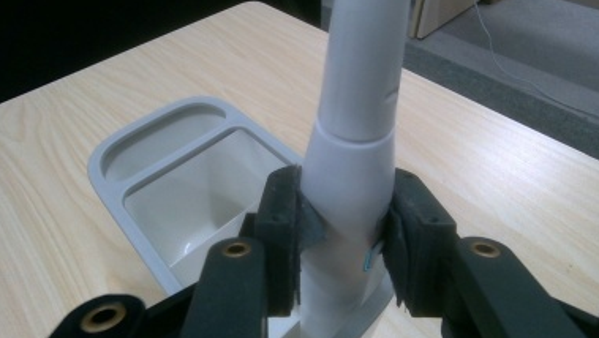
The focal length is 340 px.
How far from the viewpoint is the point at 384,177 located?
83 mm

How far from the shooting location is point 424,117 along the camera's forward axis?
341 millimetres

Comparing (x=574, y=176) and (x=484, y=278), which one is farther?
(x=574, y=176)

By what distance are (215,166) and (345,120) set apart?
0.135 metres

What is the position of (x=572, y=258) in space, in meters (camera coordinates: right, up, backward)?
(0.197, -0.064, -0.240)

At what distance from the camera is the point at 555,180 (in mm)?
285

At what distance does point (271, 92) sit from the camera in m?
0.379

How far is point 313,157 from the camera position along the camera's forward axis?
0.278 feet

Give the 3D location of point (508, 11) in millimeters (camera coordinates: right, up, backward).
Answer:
(1159, 875, -1870)

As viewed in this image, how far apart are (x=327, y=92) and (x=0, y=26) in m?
0.710

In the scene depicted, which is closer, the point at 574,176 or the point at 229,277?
the point at 229,277

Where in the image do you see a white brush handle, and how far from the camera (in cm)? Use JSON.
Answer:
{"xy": [353, 161], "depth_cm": 7.9}

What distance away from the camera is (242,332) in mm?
50

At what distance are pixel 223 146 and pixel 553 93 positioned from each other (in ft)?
5.521

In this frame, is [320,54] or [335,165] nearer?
[335,165]

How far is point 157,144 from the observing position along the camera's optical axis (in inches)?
7.37

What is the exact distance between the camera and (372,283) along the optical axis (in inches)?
3.94

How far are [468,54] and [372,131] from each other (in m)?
1.812
